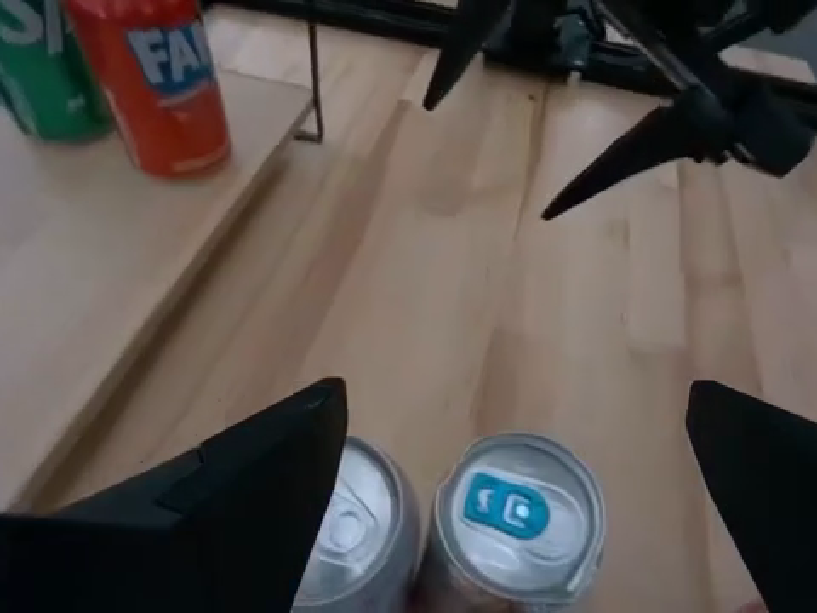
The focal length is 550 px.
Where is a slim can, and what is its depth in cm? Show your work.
Pixel: (516, 535)
Opposite edges: (433, 522), (605, 522)
Apparent size = 605 - 433 = 172 px
Real size ~ 5.2 cm
Distance = focal length * real size / apparent size = 550 * 5.2 / 172 = 16.6 cm
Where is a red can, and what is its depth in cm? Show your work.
Pixel: (142, 40)
Opposite edges: (105, 93), (213, 65)
Apparent size = sqrt((213 - 105)**2 + (93 - 65)**2) = 112 px
Real size ~ 6.2 cm
Distance = focal length * real size / apparent size = 550 * 6.2 / 112 = 30.4 cm
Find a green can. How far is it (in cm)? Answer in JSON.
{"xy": [17, 31], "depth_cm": 30.9}
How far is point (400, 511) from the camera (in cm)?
17.6
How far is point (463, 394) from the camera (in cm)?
34.3
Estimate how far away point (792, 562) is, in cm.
7.8
